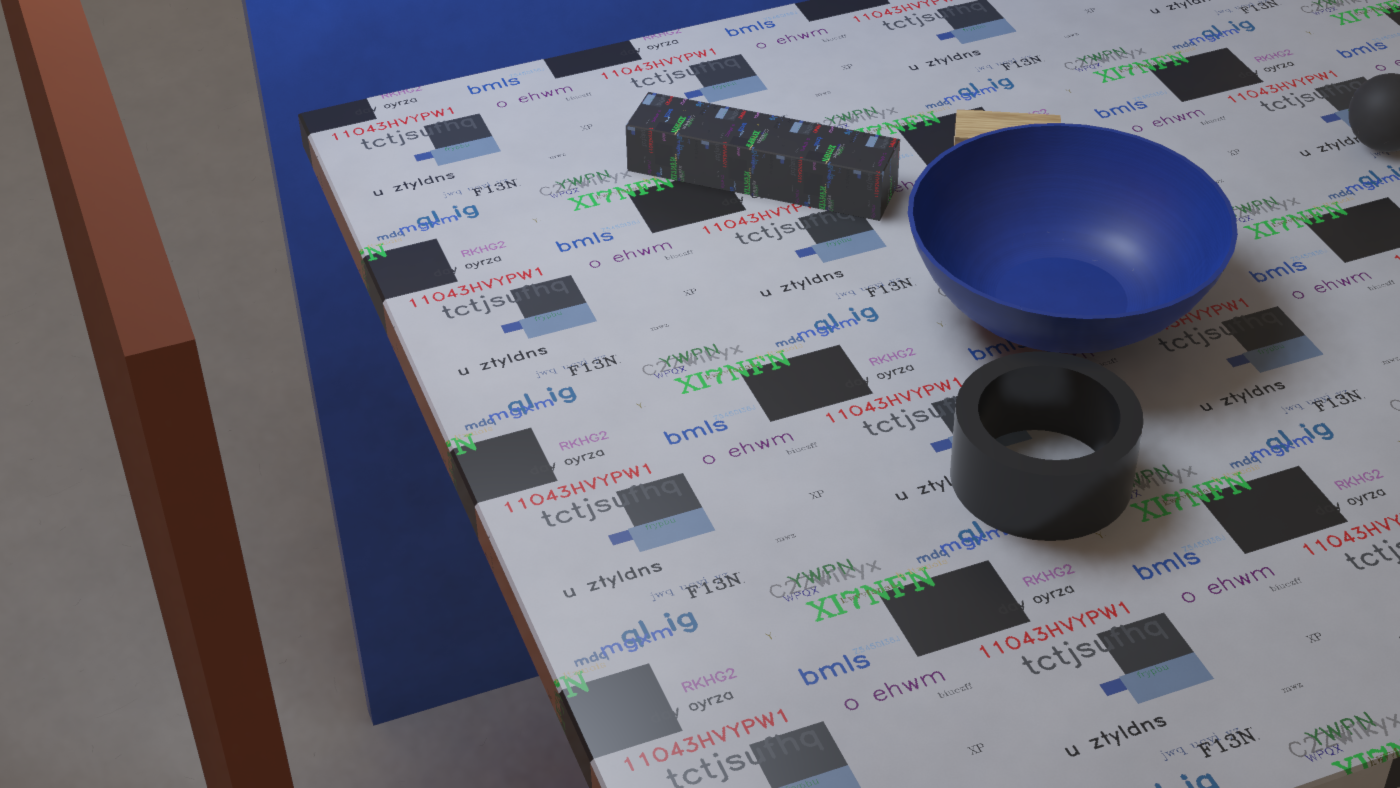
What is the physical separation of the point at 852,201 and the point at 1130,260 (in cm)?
17.7

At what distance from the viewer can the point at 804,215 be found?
1.375 m

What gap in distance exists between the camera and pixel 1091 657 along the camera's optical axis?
1.092 m

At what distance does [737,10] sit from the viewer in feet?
5.465

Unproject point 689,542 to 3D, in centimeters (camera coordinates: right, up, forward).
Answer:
(-0.6, -8.0, 115.7)

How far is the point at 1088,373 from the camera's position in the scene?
1.183 m

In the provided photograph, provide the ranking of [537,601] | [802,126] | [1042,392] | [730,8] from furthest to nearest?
[730,8], [802,126], [1042,392], [537,601]

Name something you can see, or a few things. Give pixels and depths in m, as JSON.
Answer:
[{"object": "bowl", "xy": [1070, 234], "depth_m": 1.339}, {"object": "ball", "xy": [1377, 113], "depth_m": 1.386}]

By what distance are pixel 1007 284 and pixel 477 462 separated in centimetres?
34.5

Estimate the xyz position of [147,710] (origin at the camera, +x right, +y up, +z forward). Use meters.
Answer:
(-0.521, -0.299, 2.037)

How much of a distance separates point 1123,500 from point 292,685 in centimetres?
111.0

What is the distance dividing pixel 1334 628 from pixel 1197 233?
0.287 meters

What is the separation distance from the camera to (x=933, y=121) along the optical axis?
1.452 meters

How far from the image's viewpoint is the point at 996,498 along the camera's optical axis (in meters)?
1.147

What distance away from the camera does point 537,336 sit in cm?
128.8

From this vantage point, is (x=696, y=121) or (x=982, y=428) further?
(x=696, y=121)

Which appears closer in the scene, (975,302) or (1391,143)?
(975,302)

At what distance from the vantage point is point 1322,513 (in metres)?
1.166
